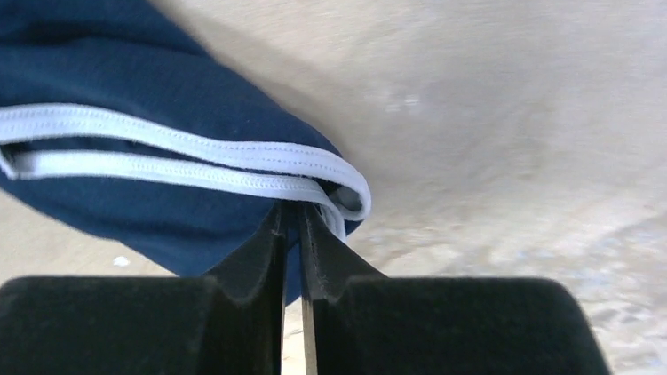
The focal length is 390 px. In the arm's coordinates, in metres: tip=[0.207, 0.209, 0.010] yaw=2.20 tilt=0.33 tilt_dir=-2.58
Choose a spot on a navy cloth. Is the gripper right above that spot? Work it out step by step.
Navy cloth: pixel (37, 31)
Where the gripper would land: (293, 204)
Gap right in the image ≈ -0.072 m
Gap up in the image ≈ 0.070 m
Image right, in the arm's axes = (cos(yaw), sin(yaw)) = (cos(2.20), sin(2.20)) = (-0.589, 0.808)
Image up, in the arm's axes = (-sin(yaw), cos(yaw)) = (-0.808, -0.589)
Move = gap right × image right + gap up × image up = -0.072 × (-0.589, 0.808) + 0.070 × (-0.808, -0.589) = (-0.014, -0.099) m
New position = tip + move = (0.207, 0.209) + (-0.014, -0.099) = (0.193, 0.110) m
Distance to move = √((-0.014)² + (-0.099)²) = 0.100 m
Lined up (within 0.02 m)? 0.100 ≥ 0.02, so no
